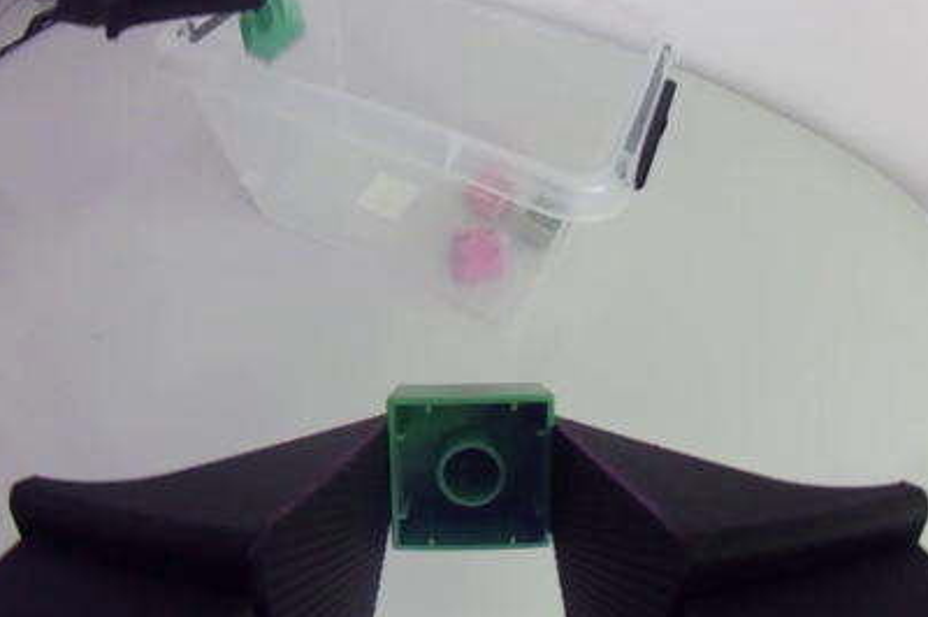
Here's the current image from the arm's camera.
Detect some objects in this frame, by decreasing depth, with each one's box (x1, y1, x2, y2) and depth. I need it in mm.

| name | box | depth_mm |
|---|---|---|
| pink cube | [452, 227, 503, 283] | 320 |
| pink cube | [464, 172, 510, 220] | 266 |

